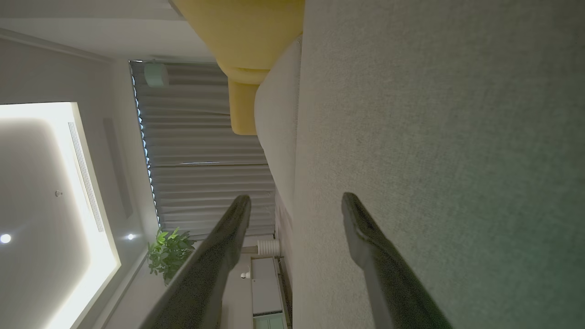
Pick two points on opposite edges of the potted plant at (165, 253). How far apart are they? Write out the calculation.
Real size ~ 65.9 cm
Endpoints: (151, 273), (180, 235)
Size in pixels = sqrt((180 - 151)**2 + (273 - 235)**2) = 48 px
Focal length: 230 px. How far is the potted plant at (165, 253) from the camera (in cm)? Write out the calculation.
Distance from the camera = focal length * real size / size in pixels = 230 * 65.9 / 48 = 315.8 cm
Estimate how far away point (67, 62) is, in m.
2.32
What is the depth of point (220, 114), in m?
3.57
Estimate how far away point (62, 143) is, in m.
2.36
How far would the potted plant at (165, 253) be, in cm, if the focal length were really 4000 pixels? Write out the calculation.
Distance from the camera = focal length * real size / size in pixels = 4000 * 65.9 / 48 = 5491.7 cm
